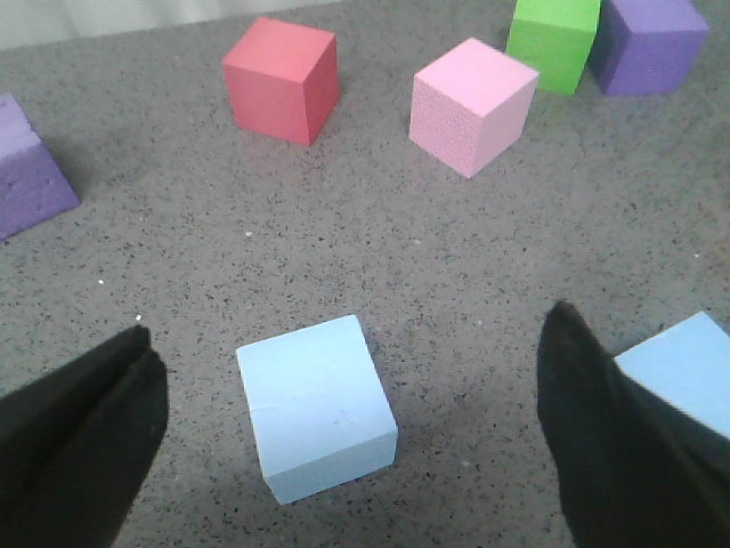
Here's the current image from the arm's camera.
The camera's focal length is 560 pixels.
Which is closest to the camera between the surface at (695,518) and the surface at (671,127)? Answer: the surface at (695,518)
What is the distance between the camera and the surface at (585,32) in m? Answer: approximately 0.411 m
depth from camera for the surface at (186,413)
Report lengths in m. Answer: approximately 0.305 m
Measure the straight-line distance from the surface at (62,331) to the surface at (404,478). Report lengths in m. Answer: approximately 0.215 m
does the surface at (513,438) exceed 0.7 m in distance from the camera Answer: no
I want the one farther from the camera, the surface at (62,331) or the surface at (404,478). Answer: the surface at (62,331)
